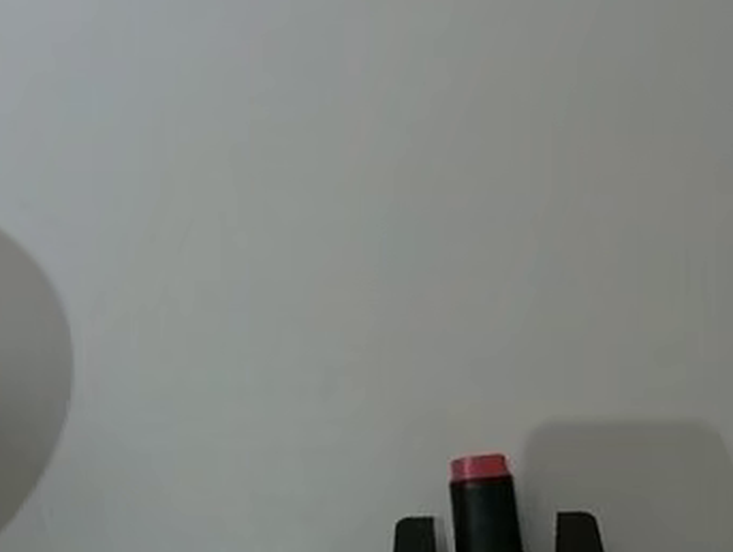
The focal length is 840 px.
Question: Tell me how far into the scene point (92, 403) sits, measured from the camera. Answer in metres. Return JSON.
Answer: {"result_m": 0.202}

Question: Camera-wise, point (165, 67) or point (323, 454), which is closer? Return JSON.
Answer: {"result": "point (323, 454)"}

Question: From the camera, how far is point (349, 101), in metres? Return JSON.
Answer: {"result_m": 0.228}

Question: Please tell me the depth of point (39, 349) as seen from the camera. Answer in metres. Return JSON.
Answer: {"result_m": 0.208}

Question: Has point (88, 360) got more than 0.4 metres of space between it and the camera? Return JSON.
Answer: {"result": false}

